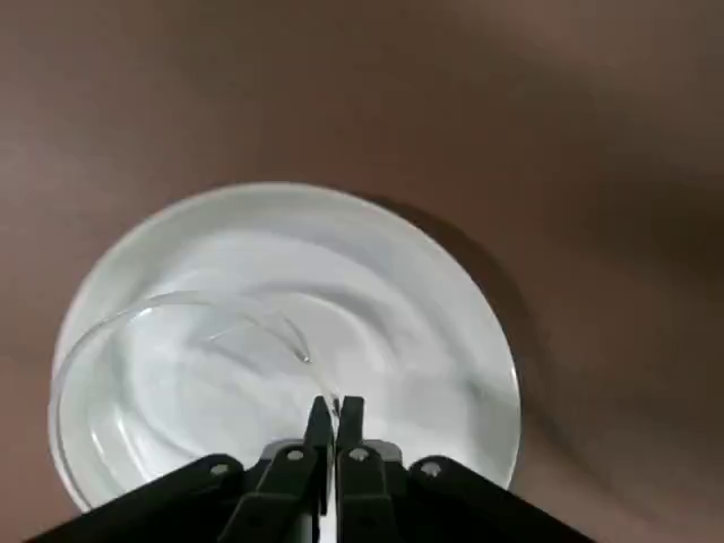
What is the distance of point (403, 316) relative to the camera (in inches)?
5.96

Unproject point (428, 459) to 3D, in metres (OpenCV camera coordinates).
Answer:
(0.016, 0.045, 0.108)

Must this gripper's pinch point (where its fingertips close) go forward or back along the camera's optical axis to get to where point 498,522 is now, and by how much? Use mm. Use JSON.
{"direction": "back", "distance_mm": 71}

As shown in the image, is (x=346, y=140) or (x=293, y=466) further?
(x=346, y=140)

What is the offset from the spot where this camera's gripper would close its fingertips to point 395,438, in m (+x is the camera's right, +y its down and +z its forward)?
(0.020, 0.008, 0.005)

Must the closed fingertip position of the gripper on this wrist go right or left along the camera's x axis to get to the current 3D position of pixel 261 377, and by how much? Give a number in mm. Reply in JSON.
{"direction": "left", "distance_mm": 29}

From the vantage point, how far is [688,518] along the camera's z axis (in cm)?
18.1

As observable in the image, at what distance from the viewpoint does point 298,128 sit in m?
0.17

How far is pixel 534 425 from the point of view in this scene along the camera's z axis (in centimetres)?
18.0

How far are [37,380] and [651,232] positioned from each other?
26.0cm

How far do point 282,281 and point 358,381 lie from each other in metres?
0.04

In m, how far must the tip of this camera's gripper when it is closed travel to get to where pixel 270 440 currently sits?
0.03

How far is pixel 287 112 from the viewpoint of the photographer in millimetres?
167

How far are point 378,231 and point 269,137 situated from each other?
0.06 meters

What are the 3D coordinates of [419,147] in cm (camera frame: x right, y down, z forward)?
(2.1, -4.9, 16.6)

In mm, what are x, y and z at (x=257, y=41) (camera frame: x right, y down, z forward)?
(-40, -89, 163)

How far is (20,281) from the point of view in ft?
0.60

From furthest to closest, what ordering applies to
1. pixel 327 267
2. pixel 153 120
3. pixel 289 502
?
pixel 153 120 > pixel 327 267 > pixel 289 502

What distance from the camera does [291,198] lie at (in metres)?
0.14

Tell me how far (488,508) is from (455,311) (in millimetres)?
70

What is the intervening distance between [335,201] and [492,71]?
3.07 inches

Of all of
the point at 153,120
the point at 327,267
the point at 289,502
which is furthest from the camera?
the point at 153,120

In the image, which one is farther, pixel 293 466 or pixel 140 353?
pixel 140 353

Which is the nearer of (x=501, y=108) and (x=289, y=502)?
(x=289, y=502)

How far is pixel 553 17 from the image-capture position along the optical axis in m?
0.16

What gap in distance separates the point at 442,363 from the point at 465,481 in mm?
58

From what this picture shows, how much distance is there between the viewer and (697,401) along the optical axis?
17.4 centimetres
